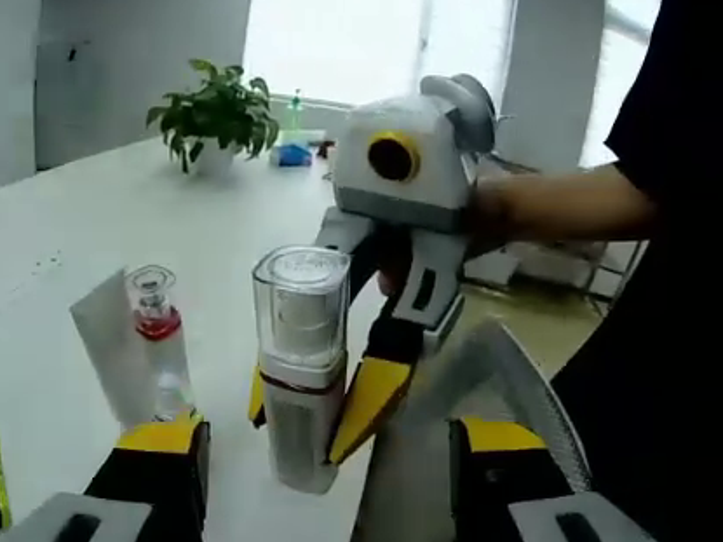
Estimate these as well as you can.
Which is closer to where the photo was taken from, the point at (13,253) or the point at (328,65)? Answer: the point at (13,253)
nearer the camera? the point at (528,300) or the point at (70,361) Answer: the point at (70,361)
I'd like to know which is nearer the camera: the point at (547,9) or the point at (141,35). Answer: the point at (547,9)
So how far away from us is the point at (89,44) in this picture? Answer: 2.07 m
